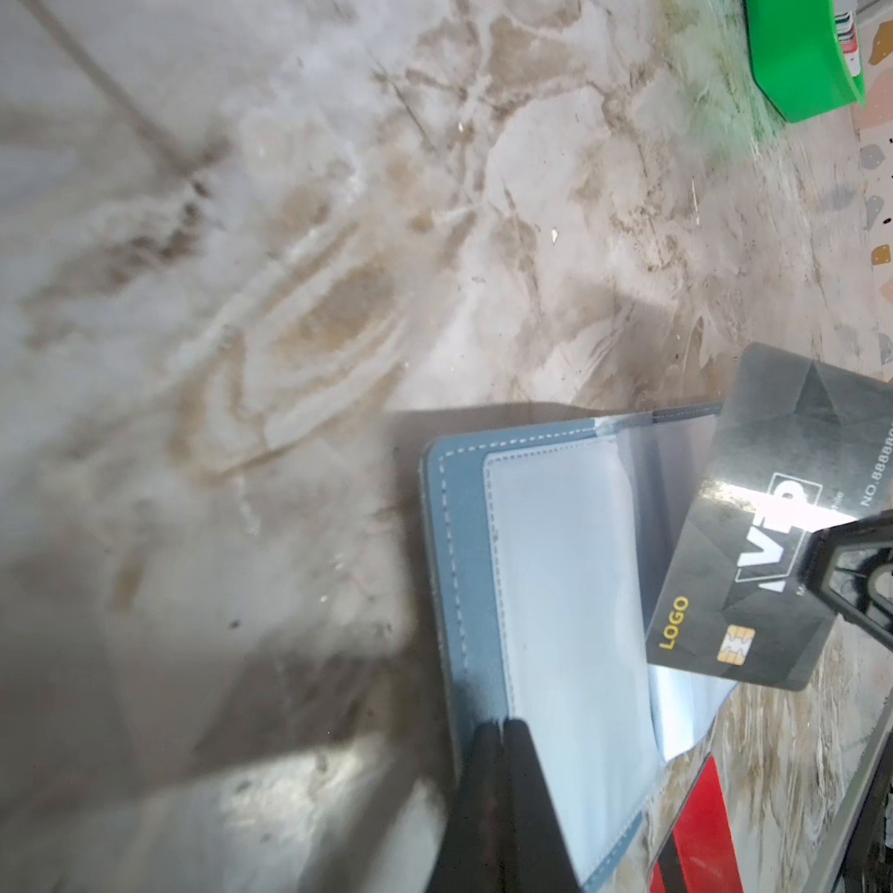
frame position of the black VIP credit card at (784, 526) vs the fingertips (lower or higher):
higher
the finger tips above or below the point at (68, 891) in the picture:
above
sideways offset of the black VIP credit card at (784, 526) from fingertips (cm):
right: 8
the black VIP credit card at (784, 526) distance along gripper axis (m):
0.05
